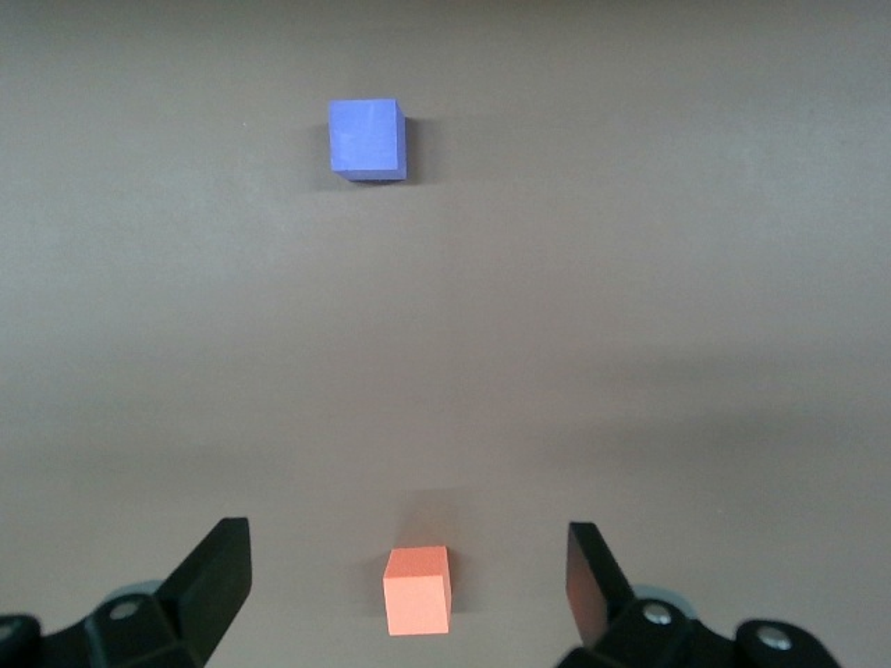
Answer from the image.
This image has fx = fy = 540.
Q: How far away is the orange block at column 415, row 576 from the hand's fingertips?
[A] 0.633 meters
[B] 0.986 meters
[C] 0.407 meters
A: [C] 0.407 meters
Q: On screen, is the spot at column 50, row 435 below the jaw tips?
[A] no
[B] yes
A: [A] no
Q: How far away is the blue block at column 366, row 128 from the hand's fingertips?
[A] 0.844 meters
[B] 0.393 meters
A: [B] 0.393 meters
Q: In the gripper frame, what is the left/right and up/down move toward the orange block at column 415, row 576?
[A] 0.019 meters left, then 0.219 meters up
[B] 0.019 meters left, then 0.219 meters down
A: [B] 0.019 meters left, then 0.219 meters down
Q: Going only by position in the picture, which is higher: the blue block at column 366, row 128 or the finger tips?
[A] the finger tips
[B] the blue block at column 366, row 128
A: [B] the blue block at column 366, row 128
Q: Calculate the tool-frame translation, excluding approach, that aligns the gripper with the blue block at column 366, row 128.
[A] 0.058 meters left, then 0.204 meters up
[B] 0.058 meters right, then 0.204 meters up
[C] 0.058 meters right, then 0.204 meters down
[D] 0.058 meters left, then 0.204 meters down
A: [A] 0.058 meters left, then 0.204 meters up
